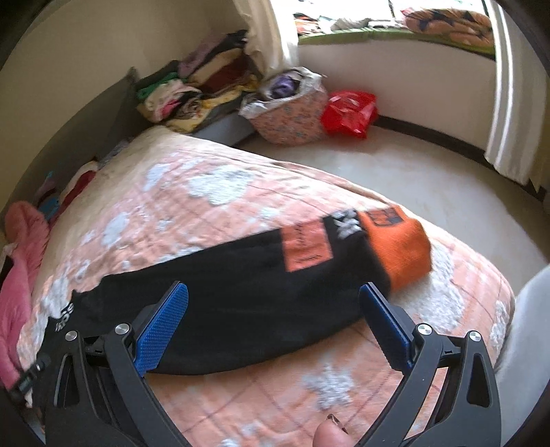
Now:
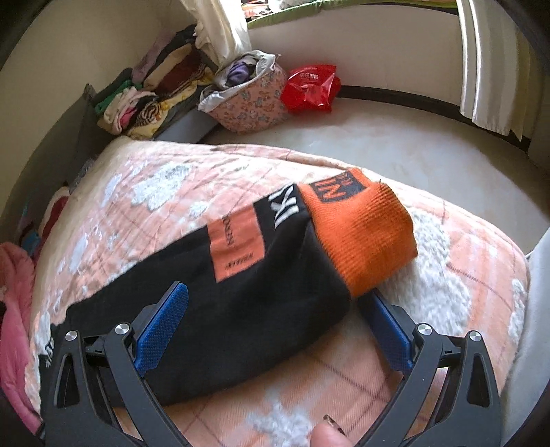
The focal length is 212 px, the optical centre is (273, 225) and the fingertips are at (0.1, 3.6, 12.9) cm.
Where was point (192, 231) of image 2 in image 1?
[265, 230]
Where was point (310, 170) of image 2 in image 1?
[361, 199]
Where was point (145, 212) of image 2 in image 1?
[206, 205]
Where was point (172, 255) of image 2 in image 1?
[245, 247]
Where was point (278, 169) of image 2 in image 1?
[336, 194]
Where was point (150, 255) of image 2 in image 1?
[218, 245]
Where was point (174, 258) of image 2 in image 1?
[247, 250]
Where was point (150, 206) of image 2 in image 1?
[212, 201]
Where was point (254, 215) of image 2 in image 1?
[322, 227]
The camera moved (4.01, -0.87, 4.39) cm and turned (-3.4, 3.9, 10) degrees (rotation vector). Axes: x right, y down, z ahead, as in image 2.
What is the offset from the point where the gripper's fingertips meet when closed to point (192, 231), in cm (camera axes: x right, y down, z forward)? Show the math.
In image 1: (265, 230)
Lens distortion: too large to triangulate
Estimated depth ≈ 15.4 cm
Right of the camera ≈ -6.2 cm
Down from the camera ≈ 0.4 cm
From the fingertips = (right, down, depth) - fingertips = (-6.2, 0.4, 15.4) - (0.1, 3.6, 12.9) = (-6.3, -3.2, 2.5) cm
Between the fingers? no
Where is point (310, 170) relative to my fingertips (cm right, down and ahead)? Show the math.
In image 1: (361, 199)
Lens distortion: too large to triangulate
Estimated depth ≈ 15.1 cm
Right of the camera ≈ 2.8 cm
Down from the camera ≈ -4.1 cm
From the fingertips = (right, down, depth) - fingertips = (2.8, -4.1, 15.1) - (0.1, 3.6, 12.9) = (2.7, -7.7, 2.2) cm
Between the fingers? no
